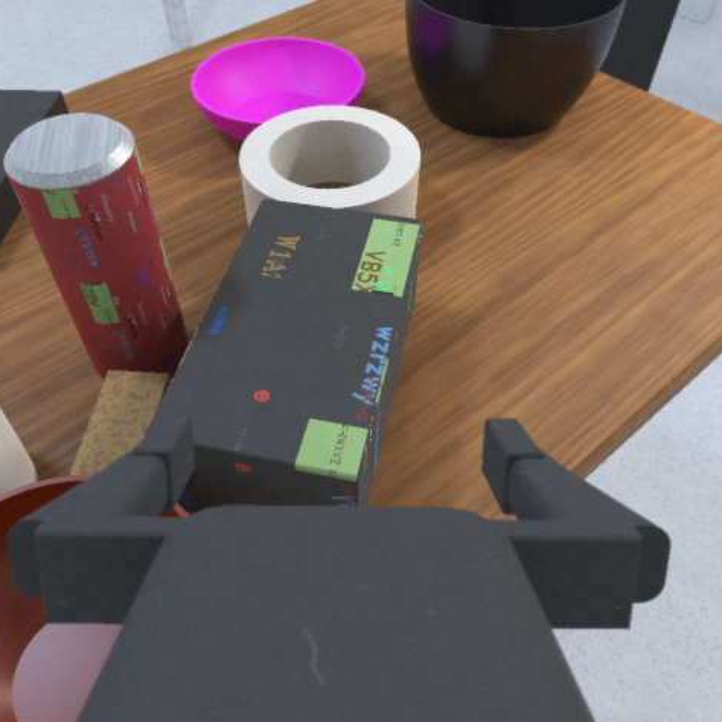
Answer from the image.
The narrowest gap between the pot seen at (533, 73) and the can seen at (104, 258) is 25.4 centimetres.
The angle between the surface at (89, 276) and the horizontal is 90°.
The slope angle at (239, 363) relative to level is 0°.
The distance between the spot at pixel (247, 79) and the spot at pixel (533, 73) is 23.0 centimetres.
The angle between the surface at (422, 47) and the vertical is 6°.
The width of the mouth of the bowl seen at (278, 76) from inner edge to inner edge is 12.4 centimetres.
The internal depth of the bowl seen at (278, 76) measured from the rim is 3.3 centimetres.
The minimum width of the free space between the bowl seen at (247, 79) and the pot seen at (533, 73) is 3.6 centimetres.
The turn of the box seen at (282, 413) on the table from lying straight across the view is 78°.
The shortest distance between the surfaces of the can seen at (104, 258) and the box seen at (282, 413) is 2.7 centimetres.
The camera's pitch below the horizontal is 50°.
